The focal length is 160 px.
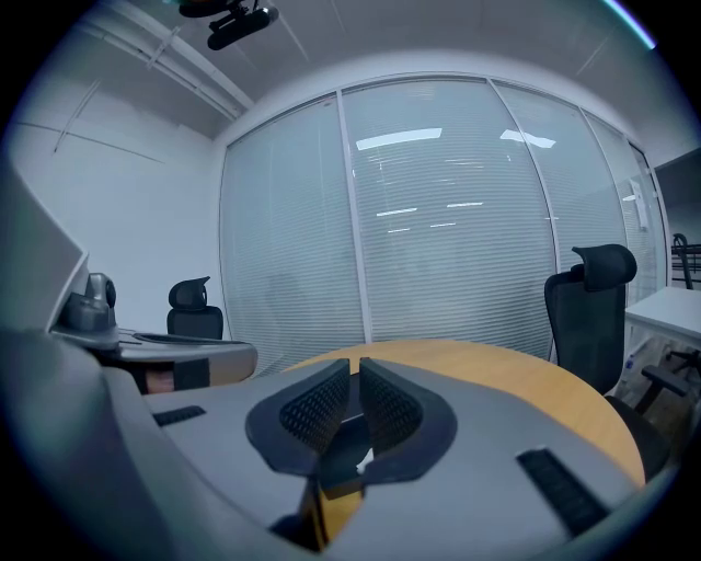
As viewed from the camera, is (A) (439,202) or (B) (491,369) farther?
(A) (439,202)

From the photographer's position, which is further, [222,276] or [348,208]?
[222,276]

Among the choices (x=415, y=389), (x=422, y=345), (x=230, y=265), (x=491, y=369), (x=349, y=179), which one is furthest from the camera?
(x=230, y=265)

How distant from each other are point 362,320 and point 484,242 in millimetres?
729

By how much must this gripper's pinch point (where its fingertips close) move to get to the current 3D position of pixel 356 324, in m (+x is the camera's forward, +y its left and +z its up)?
(0.734, -0.026, -0.185)

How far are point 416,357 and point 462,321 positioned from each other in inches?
13.31

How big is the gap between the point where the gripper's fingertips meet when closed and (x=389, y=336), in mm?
761

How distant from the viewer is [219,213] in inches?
42.00

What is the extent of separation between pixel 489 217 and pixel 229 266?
165.0 cm

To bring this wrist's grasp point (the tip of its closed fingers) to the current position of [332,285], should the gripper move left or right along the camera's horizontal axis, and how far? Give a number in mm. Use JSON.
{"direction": "left", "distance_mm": 100}

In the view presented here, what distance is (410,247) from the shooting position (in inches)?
29.96

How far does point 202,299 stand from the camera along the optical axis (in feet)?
1.961

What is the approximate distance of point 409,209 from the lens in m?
0.752

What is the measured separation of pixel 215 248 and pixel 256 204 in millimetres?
501

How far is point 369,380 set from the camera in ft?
0.305

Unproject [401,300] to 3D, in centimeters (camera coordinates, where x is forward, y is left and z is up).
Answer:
(78.2, -23.6, -10.6)

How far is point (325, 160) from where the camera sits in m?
0.840

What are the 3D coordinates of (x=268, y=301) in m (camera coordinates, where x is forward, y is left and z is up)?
(0.972, 0.528, -0.144)

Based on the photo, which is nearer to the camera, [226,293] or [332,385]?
[332,385]

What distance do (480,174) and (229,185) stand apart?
1.709 metres

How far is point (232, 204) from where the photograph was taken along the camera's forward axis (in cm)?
103.3

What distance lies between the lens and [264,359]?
39.88 inches

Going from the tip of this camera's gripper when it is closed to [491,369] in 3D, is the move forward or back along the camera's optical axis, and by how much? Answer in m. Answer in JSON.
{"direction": "forward", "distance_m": 0.286}

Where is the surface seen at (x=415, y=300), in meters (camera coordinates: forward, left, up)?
(0.767, -0.303, -0.105)

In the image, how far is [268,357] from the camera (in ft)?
3.283

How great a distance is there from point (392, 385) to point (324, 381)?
0.035 m

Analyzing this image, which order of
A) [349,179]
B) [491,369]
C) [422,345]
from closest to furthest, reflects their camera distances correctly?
[491,369]
[422,345]
[349,179]
